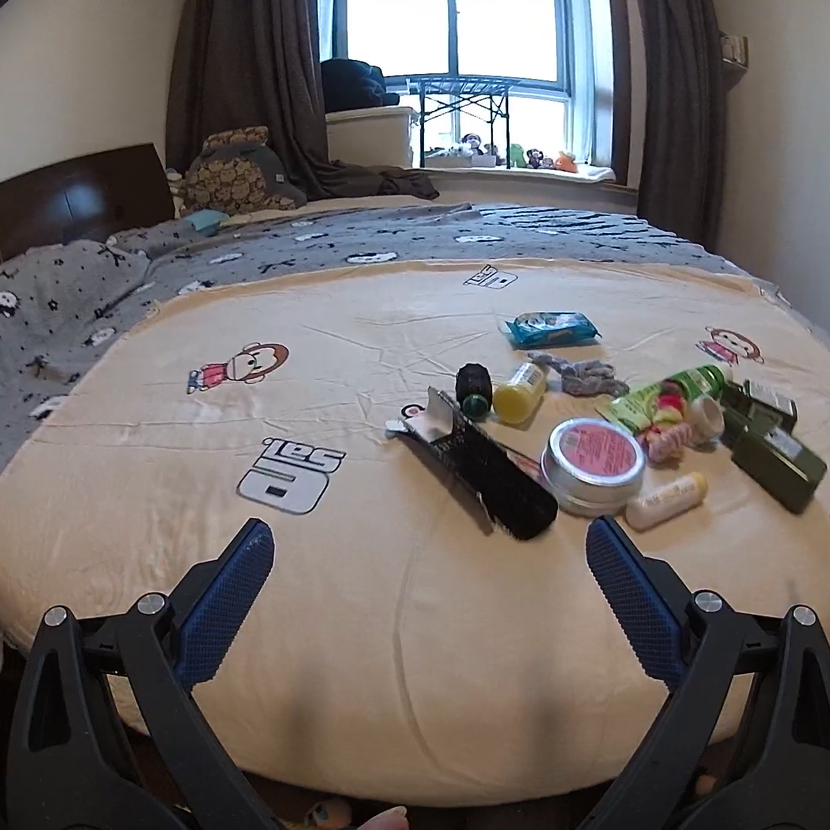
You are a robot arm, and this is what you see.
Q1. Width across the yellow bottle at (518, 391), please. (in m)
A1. 0.032 metres

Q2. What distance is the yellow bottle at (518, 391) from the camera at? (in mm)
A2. 277 millimetres

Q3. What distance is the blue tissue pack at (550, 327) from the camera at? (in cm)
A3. 38.0 centimetres

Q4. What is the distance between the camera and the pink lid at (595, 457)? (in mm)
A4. 225 millimetres

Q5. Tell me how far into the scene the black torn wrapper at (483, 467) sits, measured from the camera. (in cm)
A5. 23.3 centimetres

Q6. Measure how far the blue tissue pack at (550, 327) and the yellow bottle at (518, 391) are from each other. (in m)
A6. 0.138 metres

